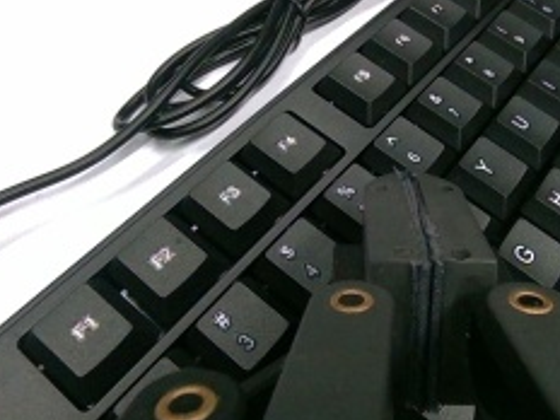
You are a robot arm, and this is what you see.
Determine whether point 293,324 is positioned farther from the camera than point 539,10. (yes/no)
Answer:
no
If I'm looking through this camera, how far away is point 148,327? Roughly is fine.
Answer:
108 mm
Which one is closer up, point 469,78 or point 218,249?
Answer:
point 218,249
